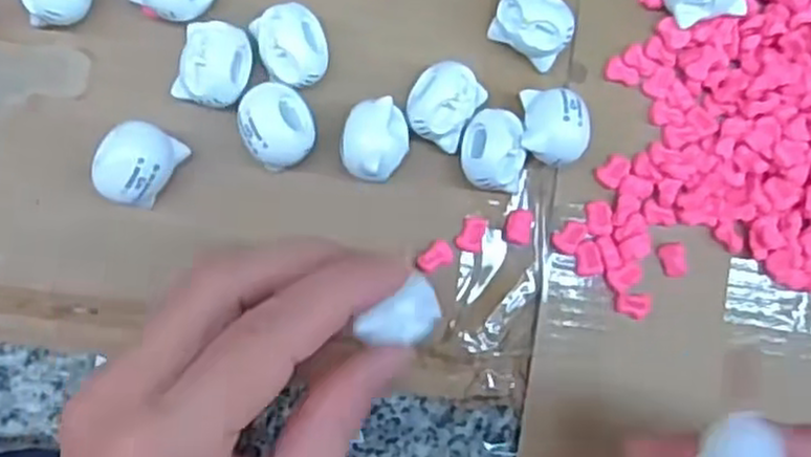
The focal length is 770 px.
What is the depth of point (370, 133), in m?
0.238
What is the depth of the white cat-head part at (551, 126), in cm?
25.4
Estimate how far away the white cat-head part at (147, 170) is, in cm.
23.7
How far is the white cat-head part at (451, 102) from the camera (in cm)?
25.1
